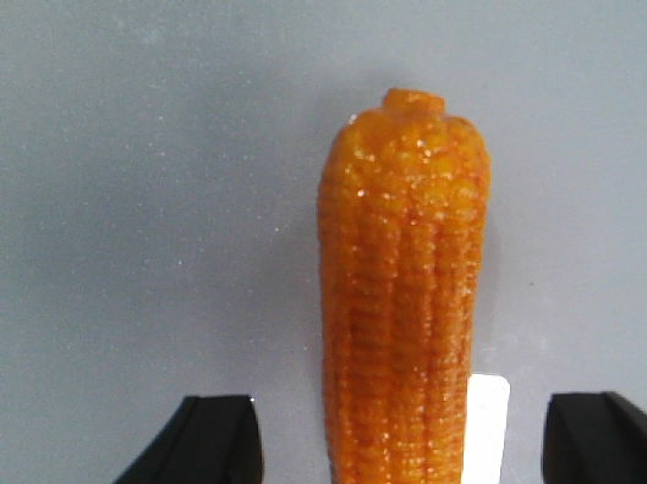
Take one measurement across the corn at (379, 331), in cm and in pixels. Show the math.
Actual size ≈ 3.9 cm
Edge pixels: (323, 326), (470, 341)
Size in the image = √((470 - 323)² + (341 - 326)²) = 148 px
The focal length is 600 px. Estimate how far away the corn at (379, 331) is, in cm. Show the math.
Depth = focal length × actual size / size in the image = 600 × 3.9 / 148 = 15.8 cm
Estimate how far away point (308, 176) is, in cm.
18.8
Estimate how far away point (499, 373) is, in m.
0.198
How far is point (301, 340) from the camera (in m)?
0.192
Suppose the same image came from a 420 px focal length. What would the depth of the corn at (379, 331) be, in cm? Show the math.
Depth = focal length × actual size / size in the image = 420 × 3.9 / 148 = 11.1 cm
